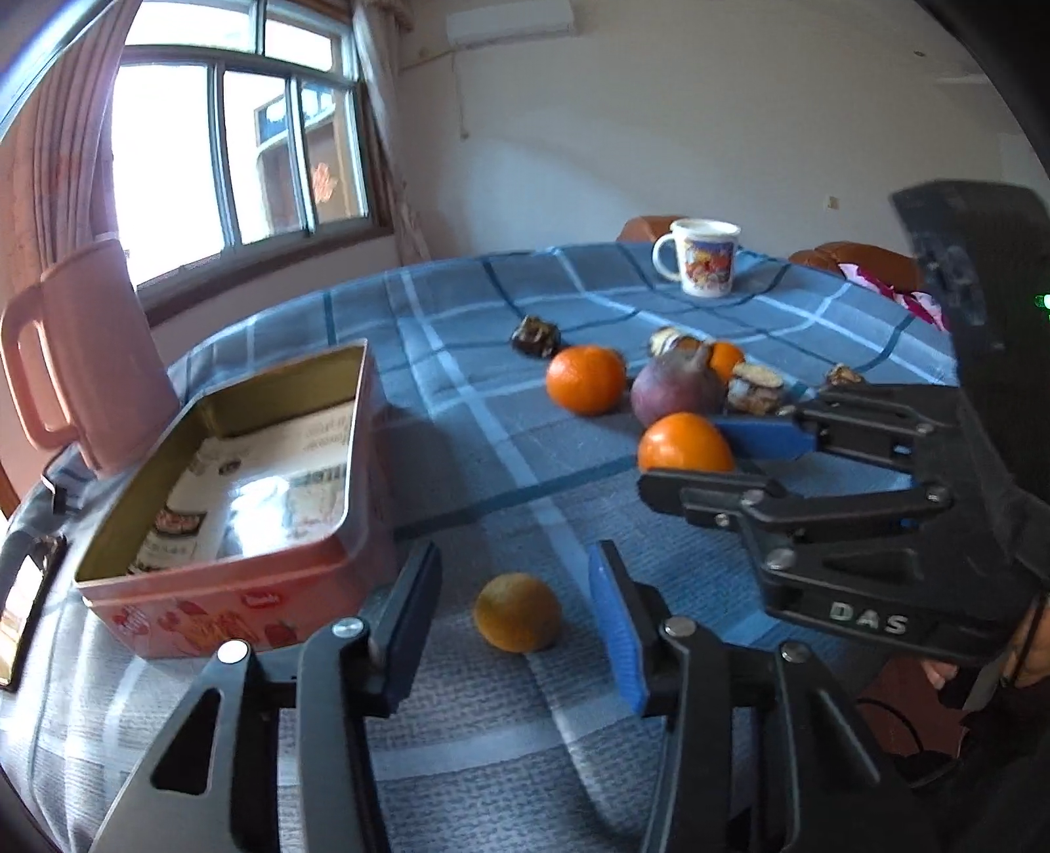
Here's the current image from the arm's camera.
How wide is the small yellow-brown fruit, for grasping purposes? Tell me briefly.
I'd estimate 27 mm.

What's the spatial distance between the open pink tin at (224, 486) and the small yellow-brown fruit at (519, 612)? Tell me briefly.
212 mm or so.

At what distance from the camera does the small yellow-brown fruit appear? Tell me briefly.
110 mm from the camera.

